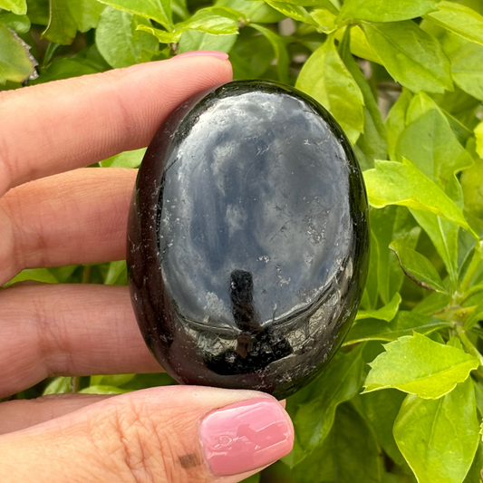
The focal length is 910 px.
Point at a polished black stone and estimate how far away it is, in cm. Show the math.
Position in the image: (247, 238)
Endpoints: (239, 385), (255, 81)
Size in pixels = sqrt((255 - 239)^2 + (385 - 81)^2) = 304 px
True size: about 5.9 cm
Depth = focal length * true size / size in pixels = 910 * 5.9 / 304 = 17.7 cm
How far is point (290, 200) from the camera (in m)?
0.174
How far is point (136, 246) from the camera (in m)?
0.183
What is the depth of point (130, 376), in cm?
23.5
